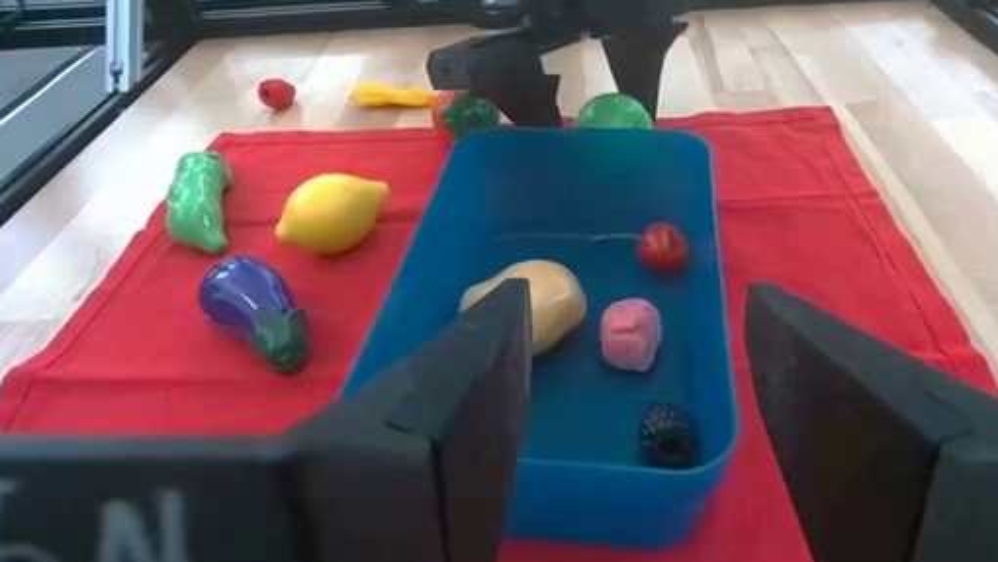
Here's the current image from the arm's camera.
Question: Is the purple eggplant too wide to fit between the fingers when they open to 1.6 inches?
Answer: no

Question: what's the camera-frame offset from the tan potato seen at (560, 302) to the green round fruit seen at (611, 112) (left/right, up/down, forward/back)?
Answer: right 1.1 inches; up 3.9 inches; forward 3.9 inches

Question: On the screen, to get to the dark berry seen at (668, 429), which vertical direction does the tan potato need to take?
Answer: down

Question: To reach the purple eggplant in this image, which way should the green round fruit seen at (611, 112) go vertically?
Answer: down

Question: In this wrist-camera shot, is the tan potato to the right or the left of the purple eggplant?
Answer: right

